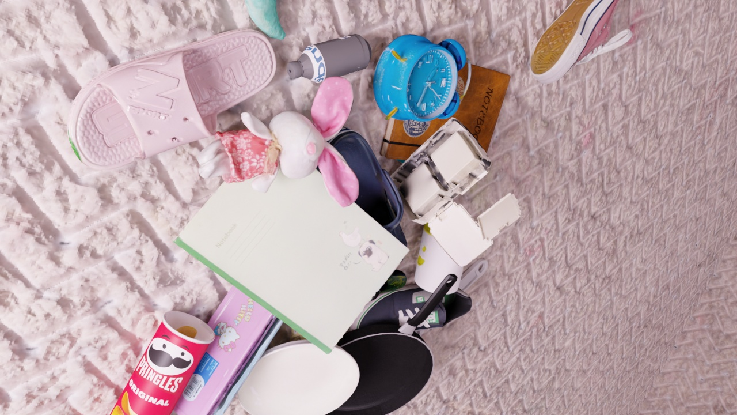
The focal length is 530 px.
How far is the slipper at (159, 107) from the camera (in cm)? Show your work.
Edges: (69, 133), (276, 62)
Physical size parallel to the image plane: about 23.0 cm
Size in pixels = sqrt((276 - 69)^2 + (133 - 62)^2) = 219 px
Depth = focal length * physical size / size in pixels = 530 * 23.0 / 219 = 55.7 cm
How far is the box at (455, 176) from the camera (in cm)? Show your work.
Edges: (416, 149), (496, 236)
Physical size parallel to the image plane: about 16.9 cm
Size in pixels = sqrt((496 - 416)^2 + (236 - 149)^2) = 118 px
Depth = focal length * physical size / size in pixels = 530 * 16.9 / 118 = 75.9 cm
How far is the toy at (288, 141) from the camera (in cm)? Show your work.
Edges: (200, 173), (355, 174)
Physical size parallel to the image plane: about 18.2 cm
Size in pixels = sqrt((355 - 200)^2 + (174 - 173)^2) = 155 px
Depth = focal length * physical size / size in pixels = 530 * 18.2 / 155 = 62.2 cm
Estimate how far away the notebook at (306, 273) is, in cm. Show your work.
Edges: (219, 186), (367, 303)
Physical size parallel to the image plane: about 24.3 cm
Size in pixels = sqrt((367 - 219)^2 + (303 - 186)^2) = 189 px
Depth = focal length * physical size / size in pixels = 530 * 24.3 / 189 = 68.1 cm
